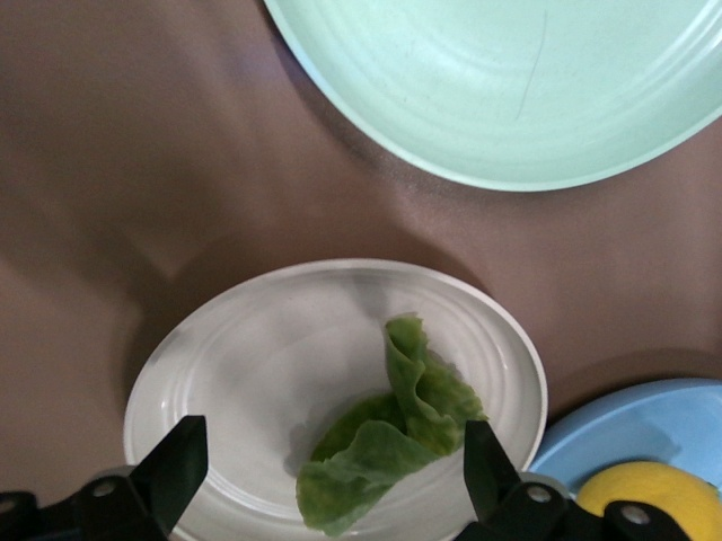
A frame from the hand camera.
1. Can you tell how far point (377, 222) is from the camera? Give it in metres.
roughly 0.186 metres
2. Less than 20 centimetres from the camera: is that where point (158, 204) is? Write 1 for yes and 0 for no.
1
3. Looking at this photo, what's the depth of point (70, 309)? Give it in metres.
roughly 0.185 metres
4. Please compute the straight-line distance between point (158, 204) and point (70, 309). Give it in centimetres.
roughly 6.3 centimetres
